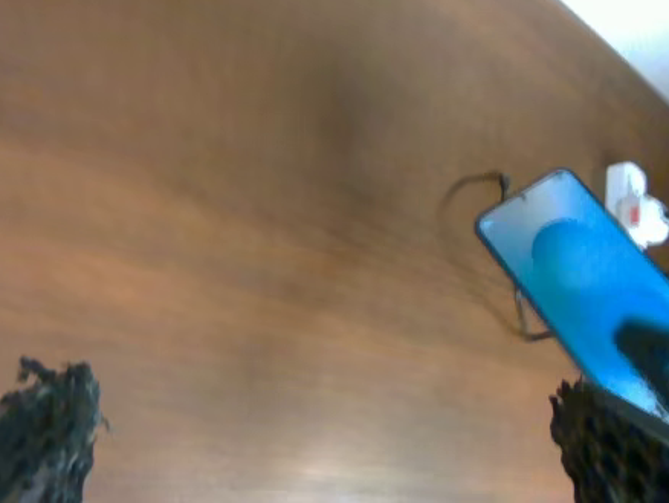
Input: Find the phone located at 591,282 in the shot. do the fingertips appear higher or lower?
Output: lower
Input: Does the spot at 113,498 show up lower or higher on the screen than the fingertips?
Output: lower
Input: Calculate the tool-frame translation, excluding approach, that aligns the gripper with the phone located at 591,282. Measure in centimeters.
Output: right: 15.8; down: 9.2
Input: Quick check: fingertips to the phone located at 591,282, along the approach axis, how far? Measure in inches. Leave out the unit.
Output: 7.5
